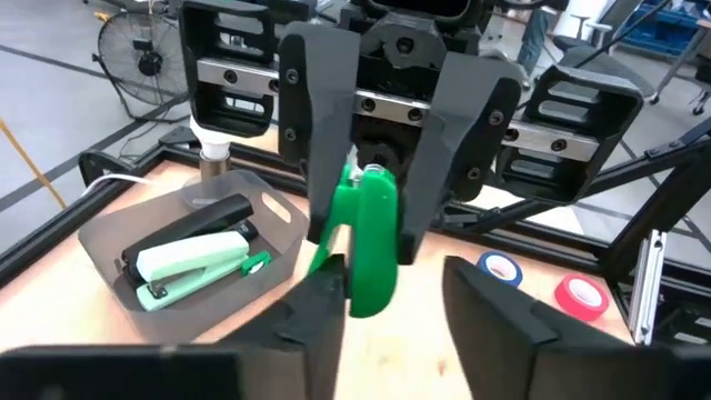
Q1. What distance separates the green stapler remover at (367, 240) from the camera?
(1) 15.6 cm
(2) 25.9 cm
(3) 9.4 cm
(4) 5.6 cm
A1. 3

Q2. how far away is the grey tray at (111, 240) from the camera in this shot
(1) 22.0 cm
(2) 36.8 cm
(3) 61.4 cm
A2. 2

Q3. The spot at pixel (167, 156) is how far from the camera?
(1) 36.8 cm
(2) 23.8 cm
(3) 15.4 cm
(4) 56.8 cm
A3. 4

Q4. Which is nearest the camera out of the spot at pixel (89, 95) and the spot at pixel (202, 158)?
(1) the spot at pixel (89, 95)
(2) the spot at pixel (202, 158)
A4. 2

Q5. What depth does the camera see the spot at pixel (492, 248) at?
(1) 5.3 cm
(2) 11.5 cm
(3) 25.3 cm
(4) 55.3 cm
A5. 4

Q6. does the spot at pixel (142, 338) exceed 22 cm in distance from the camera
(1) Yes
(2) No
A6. 1

